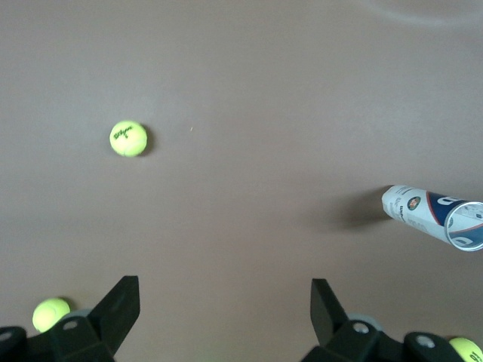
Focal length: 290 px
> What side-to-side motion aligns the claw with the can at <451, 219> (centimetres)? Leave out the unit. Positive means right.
33.3
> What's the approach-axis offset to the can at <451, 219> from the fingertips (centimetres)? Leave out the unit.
28.6
